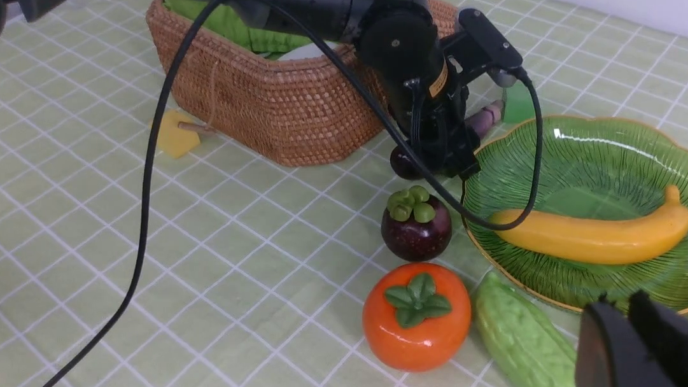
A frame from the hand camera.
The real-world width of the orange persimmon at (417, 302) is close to 3.2 in.
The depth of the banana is 19.5 in.
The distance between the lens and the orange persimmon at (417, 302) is 17.0 in.
